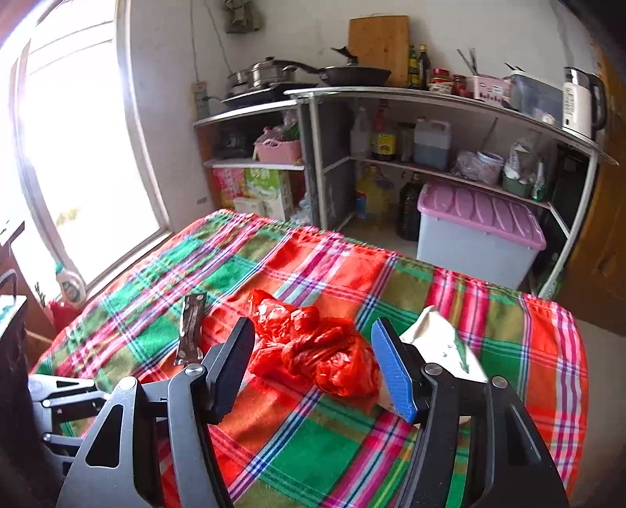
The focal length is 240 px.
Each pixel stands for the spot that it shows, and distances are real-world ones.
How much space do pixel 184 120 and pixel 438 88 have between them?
46.75 inches

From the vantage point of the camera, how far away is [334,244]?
27.9cm

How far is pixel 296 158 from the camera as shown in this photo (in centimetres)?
87.3

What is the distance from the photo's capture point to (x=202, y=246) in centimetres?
31.9

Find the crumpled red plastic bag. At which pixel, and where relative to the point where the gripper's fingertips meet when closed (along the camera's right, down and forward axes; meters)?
(313, 352), offset (0.000, 0.015, 0.005)

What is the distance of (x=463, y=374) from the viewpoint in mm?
117

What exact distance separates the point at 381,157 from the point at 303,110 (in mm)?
424

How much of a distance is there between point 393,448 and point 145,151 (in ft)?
4.41

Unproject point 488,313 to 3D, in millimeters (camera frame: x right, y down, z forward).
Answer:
(167, 47, 178)

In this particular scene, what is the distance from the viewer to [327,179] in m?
0.95

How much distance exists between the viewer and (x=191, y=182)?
1.17 meters

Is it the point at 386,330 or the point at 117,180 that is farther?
the point at 117,180

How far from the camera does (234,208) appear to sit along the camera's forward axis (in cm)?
133.5

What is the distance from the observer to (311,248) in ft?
0.92

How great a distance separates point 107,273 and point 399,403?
56.36 inches

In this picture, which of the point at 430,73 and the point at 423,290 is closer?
the point at 423,290

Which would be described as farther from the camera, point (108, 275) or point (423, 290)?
point (108, 275)

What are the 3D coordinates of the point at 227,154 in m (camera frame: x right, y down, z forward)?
(-0.448, -0.579, 1.142)
